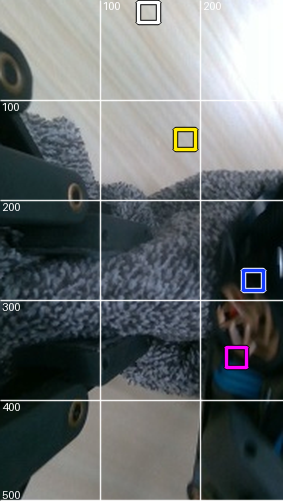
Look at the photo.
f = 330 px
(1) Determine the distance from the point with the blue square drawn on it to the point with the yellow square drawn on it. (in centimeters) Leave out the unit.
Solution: 12.2
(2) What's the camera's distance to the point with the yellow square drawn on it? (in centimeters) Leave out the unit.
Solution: 17.1
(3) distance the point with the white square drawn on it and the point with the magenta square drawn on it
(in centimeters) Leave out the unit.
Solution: 16.1
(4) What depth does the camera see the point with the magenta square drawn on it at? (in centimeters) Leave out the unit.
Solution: 7.6
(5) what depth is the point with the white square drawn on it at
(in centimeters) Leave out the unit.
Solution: 15.7
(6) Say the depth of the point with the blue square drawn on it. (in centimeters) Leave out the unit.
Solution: 6.8
